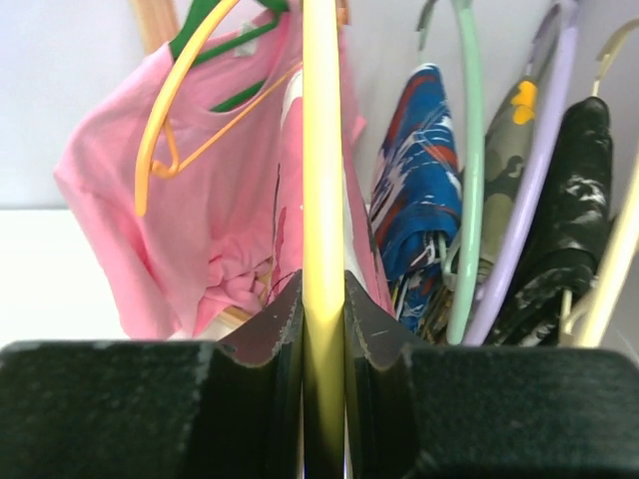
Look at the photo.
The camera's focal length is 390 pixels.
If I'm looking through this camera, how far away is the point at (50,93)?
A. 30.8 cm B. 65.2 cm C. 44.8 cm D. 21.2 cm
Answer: B.
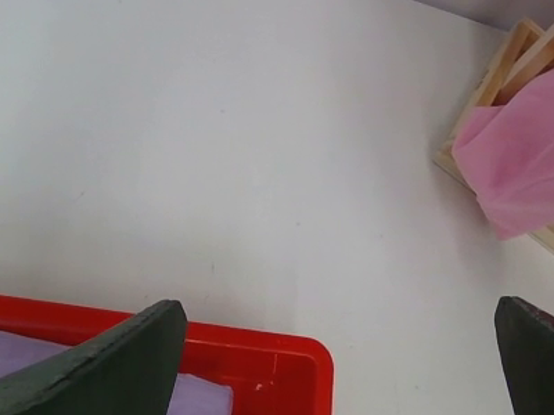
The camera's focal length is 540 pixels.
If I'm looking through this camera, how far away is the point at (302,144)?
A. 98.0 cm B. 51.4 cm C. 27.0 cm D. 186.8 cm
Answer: B.
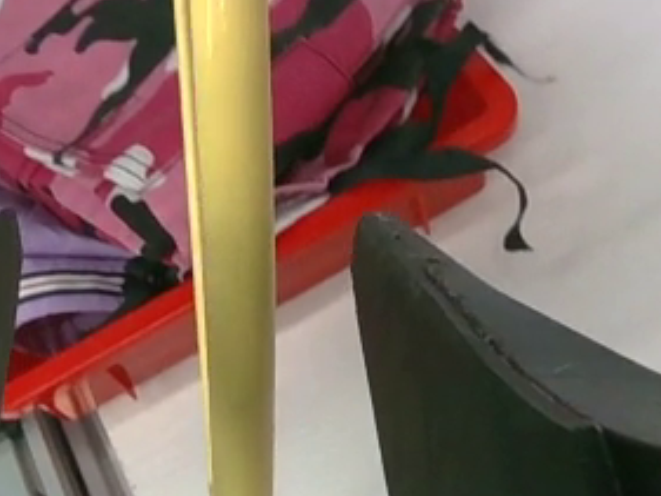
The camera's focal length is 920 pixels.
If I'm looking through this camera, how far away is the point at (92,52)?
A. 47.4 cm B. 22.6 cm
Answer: A.
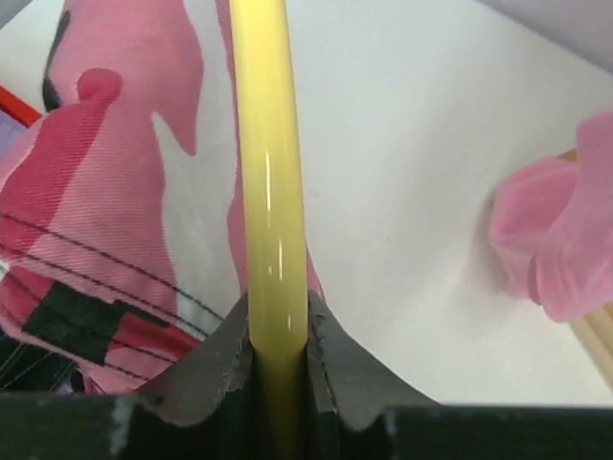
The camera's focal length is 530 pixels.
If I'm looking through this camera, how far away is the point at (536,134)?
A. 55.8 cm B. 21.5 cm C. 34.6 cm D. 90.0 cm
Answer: A.
